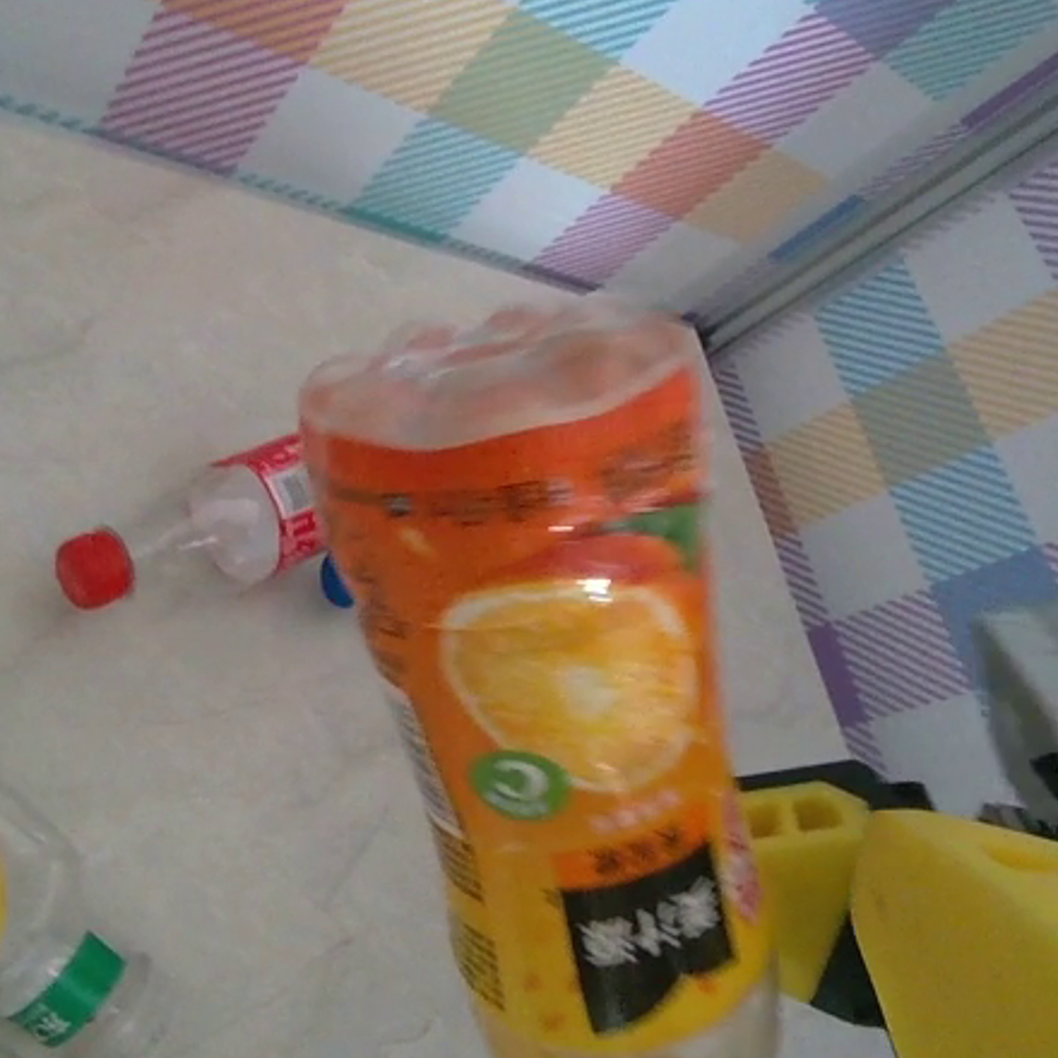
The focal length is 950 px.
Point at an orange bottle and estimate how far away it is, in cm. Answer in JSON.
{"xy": [510, 467], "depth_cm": 12.8}
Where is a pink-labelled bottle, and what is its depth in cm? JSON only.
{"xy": [244, 515], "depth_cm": 40.7}
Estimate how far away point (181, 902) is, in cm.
37.8
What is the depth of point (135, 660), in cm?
41.0
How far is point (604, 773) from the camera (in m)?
0.149
